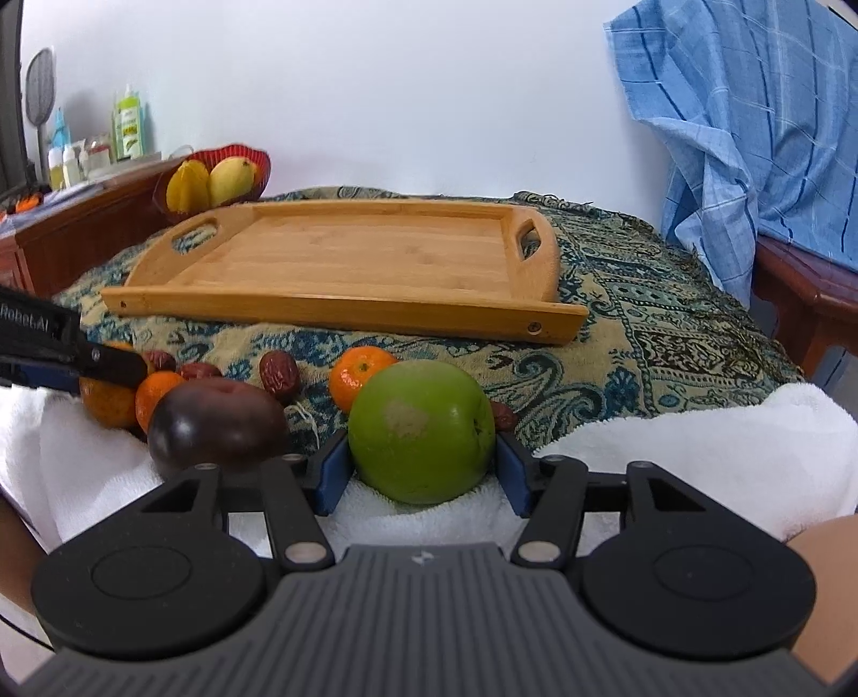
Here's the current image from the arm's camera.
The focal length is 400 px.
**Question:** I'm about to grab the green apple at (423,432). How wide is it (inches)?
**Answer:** I'd estimate 2.0 inches.

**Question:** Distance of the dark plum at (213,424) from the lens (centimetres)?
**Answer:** Roughly 14.1 centimetres from the viewpoint.

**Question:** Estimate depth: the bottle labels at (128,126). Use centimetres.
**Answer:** The depth is 59.2 centimetres.

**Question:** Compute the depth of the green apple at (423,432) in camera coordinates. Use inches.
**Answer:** 4.7 inches from the camera.

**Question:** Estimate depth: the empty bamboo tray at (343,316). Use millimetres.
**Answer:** Close to 244 millimetres.

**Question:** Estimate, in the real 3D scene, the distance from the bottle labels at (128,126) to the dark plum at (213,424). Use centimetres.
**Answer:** Best guess: 87.7 centimetres.

